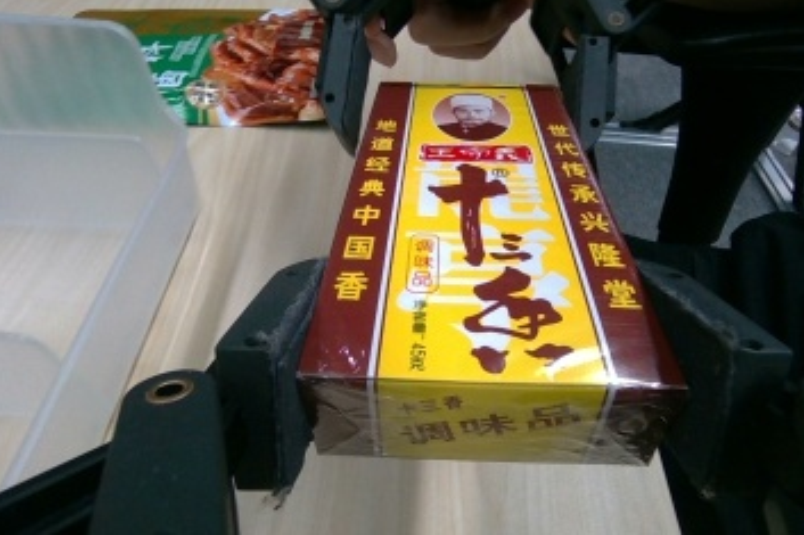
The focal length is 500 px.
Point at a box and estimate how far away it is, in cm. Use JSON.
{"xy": [488, 356], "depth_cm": 7.5}
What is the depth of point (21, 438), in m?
0.189
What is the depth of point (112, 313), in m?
0.181
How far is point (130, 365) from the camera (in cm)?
20.9
